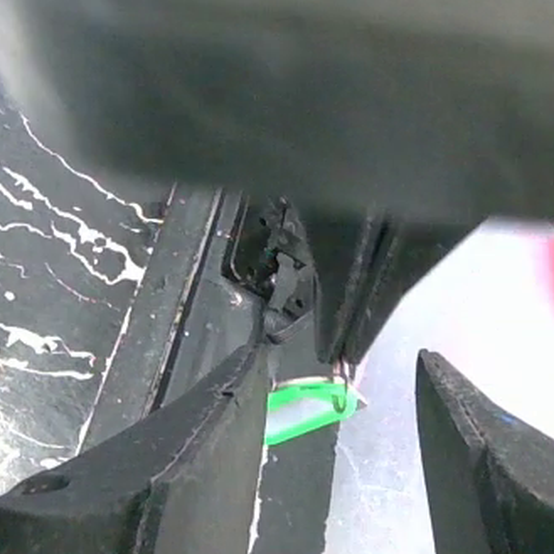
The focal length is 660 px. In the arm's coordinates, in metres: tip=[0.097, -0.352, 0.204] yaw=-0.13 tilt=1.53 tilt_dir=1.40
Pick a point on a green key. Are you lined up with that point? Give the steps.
Green key: at (310, 408)
Where the gripper would land if lowered vertically: (3, 522)
Gap right in the picture: about 0.016 m
Gap up in the picture: about 0.003 m
Picture right, in the arm's axes = (cos(yaw), sin(yaw)) = (cos(-0.13), sin(-0.13)) = (0.992, -0.130)
Picture up, in the arm's axes = (-sin(yaw), cos(yaw)) = (0.130, 0.992)
Move = gap right * picture right + gap up * picture up = 0.016 * (0.992, -0.130) + 0.003 * (0.130, 0.992) = (0.016, 0.001) m
Goal = tip + move = (0.097, -0.352) + (0.016, 0.001) = (0.113, -0.351) m
Distance to move = sqrt(0.016^2 + 0.001^2) = 0.016 m
Lined up (within 0.02 m)? 0.016 < 0.02, so yes
